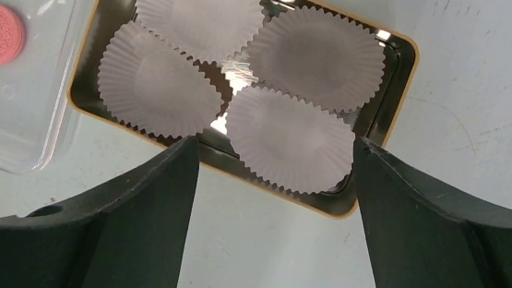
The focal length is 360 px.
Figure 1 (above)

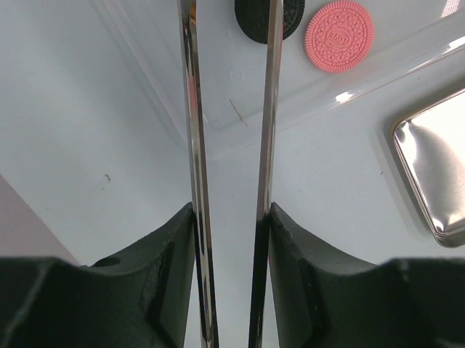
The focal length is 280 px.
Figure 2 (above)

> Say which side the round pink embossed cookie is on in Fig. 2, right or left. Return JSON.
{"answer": "right"}
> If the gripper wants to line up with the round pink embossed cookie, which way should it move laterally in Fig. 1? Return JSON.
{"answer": "left"}
